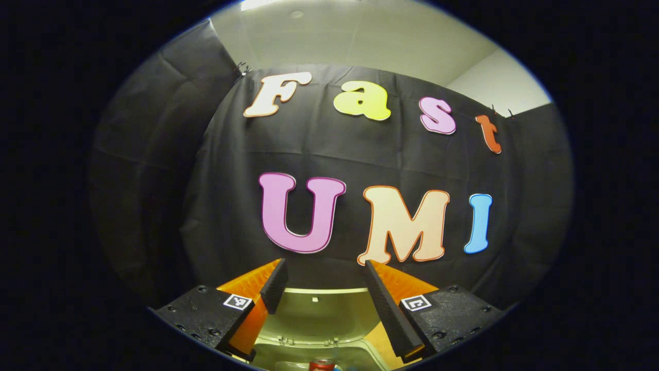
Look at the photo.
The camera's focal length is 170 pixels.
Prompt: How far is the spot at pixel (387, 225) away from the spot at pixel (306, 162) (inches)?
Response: Just about 14.0 inches.

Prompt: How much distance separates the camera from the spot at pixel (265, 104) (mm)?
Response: It's 566 millimeters away.

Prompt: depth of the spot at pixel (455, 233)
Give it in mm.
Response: Roughly 472 millimeters.

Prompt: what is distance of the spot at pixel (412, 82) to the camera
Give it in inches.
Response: Its depth is about 22.2 inches.

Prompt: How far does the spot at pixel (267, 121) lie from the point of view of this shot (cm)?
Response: The spot at pixel (267, 121) sits about 56.0 centimeters away.

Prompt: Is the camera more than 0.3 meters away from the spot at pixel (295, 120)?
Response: yep

